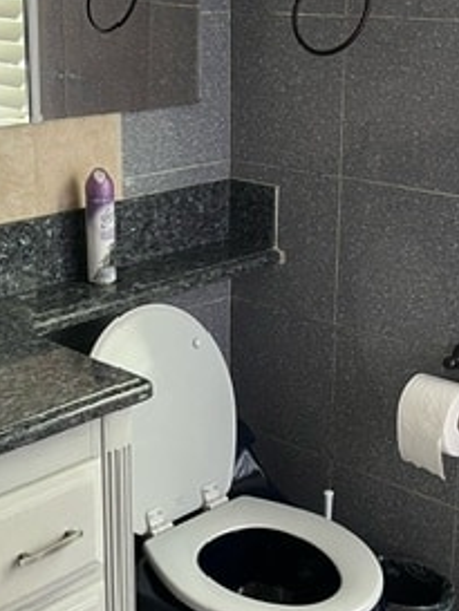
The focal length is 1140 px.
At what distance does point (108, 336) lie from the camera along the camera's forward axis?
2053 millimetres

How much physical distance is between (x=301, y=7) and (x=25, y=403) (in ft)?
3.51

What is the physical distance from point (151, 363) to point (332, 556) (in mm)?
487

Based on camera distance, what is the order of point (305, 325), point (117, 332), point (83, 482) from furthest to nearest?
point (305, 325)
point (117, 332)
point (83, 482)

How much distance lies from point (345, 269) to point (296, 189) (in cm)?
21

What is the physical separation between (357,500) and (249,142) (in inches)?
31.7

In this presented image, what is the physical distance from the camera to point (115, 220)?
2.27 m

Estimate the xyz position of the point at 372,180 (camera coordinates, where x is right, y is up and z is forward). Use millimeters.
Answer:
(282, 247, 2256)

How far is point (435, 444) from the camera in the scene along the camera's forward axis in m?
2.11

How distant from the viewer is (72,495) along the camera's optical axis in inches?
68.2

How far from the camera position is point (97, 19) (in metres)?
2.20

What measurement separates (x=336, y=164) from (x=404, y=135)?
18cm

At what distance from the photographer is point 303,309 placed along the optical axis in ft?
8.05

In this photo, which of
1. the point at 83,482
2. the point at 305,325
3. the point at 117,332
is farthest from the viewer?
the point at 305,325

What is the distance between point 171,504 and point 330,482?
1.45ft

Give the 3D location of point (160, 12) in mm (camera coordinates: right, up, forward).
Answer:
(-140, 591, 2296)

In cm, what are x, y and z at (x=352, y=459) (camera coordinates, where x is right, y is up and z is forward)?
(26, -33, 244)

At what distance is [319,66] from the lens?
2293 millimetres

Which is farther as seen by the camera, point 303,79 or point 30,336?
point 303,79

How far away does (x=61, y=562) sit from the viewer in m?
1.75

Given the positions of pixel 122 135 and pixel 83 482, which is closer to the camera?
pixel 83 482

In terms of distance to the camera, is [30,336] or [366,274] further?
[366,274]

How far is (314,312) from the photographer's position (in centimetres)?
243
